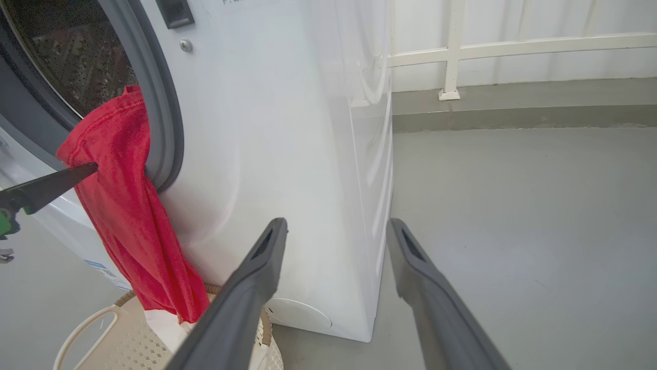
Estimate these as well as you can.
Measured from the camera, the spot at 487,213 is 60.6 cm away.
The camera depth at the spot at 150,84 is 22.5 cm.
Between the spot at 54,297 and the spot at 133,29, the one that comes first in depth is the spot at 133,29.
A straight line from the spot at 54,297 to the spot at 133,29 would be 94.7 cm long.
Going straight from the spot at 277,142 to the spot at 487,213 covers 59.0 cm.
As the crow flies, the spot at 150,84 to the spot at 543,344 is 60.8 cm.
